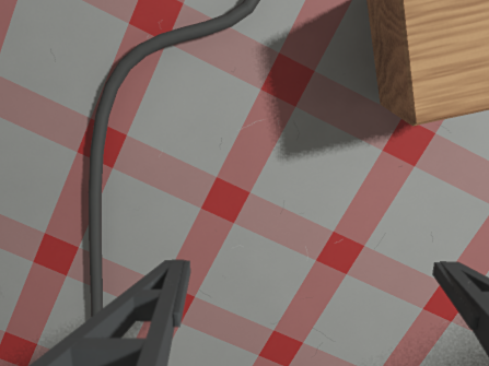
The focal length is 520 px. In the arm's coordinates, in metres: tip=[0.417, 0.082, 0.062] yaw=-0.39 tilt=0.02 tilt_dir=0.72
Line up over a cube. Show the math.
Cube: at (461, 40)
Spot straight below the gripper: (283, 169)
Gap right in the image ≈ 0.051 m
Gap up in the image ≈ 0.057 m
Image right, in the arm's axes = (cos(yaw), sin(yaw)) = (cos(-0.39), sin(-0.39)) = (0.925, -0.380)
Image up, in the arm's axes = (-sin(yaw), cos(yaw)) = (0.380, 0.925)
Move = gap right · image right + gap up · image up = 0.051 · (0.925, -0.380) + 0.057 · (0.380, 0.925) = (0.069, 0.033) m
Target = tip + move = (0.417, 0.082) + (0.069, 0.033) = (0.486, 0.115) m
Length of the move = √(0.069² + 0.033²) = 0.076 m
Lined up before the move (within 0.02 m)? 0.076 ≥ 0.02, so no
